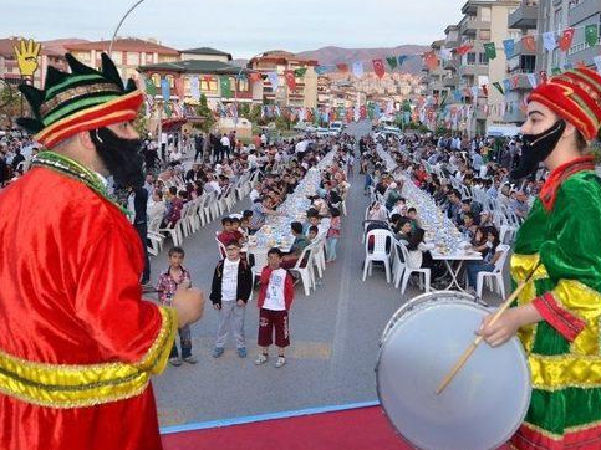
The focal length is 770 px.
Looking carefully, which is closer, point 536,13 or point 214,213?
point 214,213

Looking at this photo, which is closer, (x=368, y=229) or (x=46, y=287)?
(x=46, y=287)

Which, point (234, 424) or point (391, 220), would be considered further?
point (391, 220)

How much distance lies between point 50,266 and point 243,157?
29900 mm

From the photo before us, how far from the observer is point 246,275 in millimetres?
8181

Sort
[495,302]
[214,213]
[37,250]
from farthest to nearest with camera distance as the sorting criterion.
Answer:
[214,213]
[495,302]
[37,250]

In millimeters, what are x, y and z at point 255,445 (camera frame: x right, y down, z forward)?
(-290, 1434, 5065)

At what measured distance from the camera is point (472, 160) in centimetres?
3505

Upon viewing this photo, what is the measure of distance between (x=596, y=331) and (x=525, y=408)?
0.43 meters

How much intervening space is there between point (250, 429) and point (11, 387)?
2.79 m

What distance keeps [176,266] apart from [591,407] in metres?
5.28

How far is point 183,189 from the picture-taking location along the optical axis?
18781mm

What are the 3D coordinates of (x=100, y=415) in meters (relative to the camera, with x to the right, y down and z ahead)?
(-0.70, 0.67, 2.74)

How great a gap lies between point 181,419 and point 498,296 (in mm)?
6621

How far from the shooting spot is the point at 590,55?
116ft

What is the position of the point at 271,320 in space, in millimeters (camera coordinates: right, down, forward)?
(-293, 979, 8001)

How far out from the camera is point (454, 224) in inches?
604

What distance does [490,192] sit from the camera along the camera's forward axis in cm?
1897

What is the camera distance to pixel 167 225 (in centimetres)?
1584

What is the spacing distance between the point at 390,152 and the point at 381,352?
41403mm

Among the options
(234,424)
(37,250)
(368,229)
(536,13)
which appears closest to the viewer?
(37,250)

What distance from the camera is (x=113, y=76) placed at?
2.94 m

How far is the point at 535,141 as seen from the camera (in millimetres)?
3291
